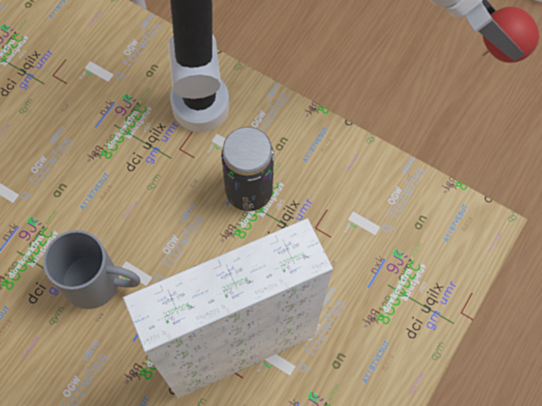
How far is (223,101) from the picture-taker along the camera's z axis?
3.689 feet

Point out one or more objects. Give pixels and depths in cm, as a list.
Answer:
- jar (248, 168): 98.0 cm

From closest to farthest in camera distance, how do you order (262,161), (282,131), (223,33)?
(262,161), (282,131), (223,33)

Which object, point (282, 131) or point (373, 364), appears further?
point (282, 131)

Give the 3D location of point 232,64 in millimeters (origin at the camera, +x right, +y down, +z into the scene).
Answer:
(-55, -197, 1185)

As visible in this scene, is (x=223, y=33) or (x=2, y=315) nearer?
(x=2, y=315)

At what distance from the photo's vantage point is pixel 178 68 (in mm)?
1021

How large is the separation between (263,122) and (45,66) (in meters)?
0.322

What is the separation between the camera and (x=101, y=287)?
3.289 feet

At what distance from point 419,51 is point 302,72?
28.4cm

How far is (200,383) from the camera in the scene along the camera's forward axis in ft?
3.252

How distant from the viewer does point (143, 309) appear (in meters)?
0.747

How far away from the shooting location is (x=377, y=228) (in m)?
1.098

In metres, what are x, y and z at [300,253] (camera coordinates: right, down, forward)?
(0.027, 0.046, 0.767)

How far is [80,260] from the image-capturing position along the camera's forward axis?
1076 millimetres

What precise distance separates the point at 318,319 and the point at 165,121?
0.376 m

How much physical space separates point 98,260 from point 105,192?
0.096m

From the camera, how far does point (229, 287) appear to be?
2.476 ft
